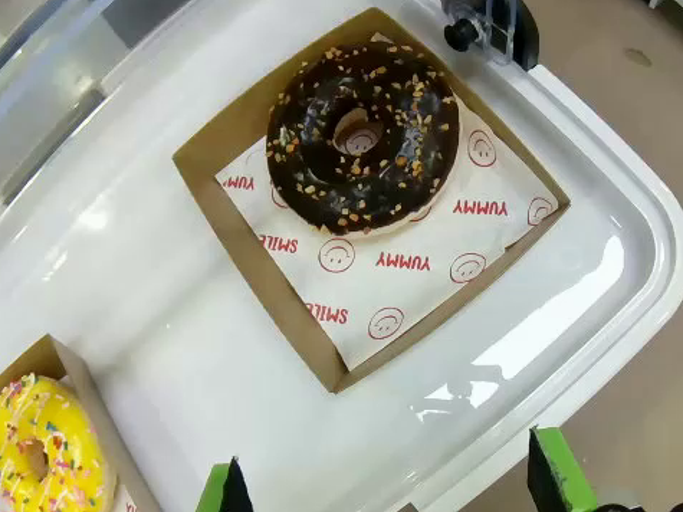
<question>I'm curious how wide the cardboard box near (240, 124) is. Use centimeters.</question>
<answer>Approximately 13.8 cm.</answer>
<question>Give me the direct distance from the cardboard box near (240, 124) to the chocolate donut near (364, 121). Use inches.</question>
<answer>Approximately 2.5 in.</answer>
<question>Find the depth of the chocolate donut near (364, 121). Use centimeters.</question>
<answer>Approximately 23.5 cm.</answer>
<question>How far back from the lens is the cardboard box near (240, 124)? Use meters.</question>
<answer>Approximately 0.249 m.</answer>
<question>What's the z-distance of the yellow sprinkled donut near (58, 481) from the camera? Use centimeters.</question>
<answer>Approximately 22.4 cm.</answer>
